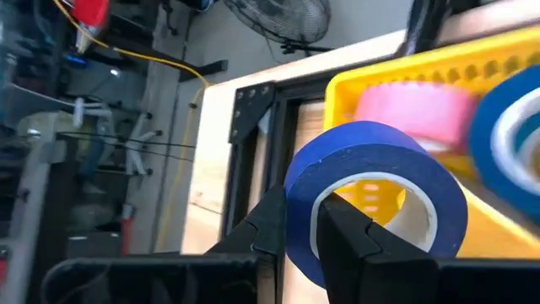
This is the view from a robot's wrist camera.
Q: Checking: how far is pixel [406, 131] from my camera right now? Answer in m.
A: 0.126 meters
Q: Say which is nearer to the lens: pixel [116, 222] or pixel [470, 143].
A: Pixel [470, 143]
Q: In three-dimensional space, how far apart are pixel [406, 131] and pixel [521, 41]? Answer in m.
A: 0.051 meters
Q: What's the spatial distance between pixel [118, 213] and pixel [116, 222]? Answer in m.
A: 0.103 meters
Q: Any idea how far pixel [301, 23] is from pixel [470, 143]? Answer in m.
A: 1.207 meters
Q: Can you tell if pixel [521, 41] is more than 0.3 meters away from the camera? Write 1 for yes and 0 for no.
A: 0
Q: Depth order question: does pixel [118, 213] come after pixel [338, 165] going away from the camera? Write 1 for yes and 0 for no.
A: 1
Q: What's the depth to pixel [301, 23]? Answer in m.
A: 1.180 meters
